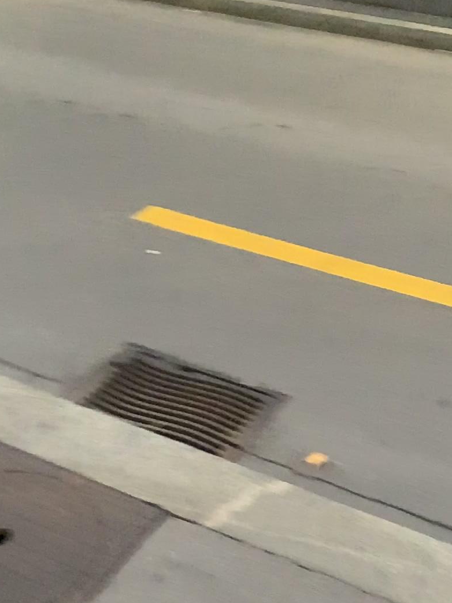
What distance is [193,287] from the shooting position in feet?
10.3

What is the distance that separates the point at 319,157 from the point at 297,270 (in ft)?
3.80

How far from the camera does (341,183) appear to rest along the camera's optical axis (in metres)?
4.03

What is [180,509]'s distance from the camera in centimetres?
202

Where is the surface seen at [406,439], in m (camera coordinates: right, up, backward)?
(0.48, -0.37, -2.47)

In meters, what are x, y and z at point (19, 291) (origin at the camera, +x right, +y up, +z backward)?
(-0.68, 0.03, -3.03)

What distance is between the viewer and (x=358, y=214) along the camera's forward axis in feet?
12.4

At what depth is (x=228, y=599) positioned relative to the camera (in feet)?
5.86

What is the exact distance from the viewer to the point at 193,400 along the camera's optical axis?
258 cm

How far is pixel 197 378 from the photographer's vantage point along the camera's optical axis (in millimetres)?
2679

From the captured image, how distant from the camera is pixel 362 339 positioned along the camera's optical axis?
290 cm

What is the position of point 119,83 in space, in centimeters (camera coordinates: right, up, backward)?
(-57, 116, -495)

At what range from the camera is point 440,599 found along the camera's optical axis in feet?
6.06
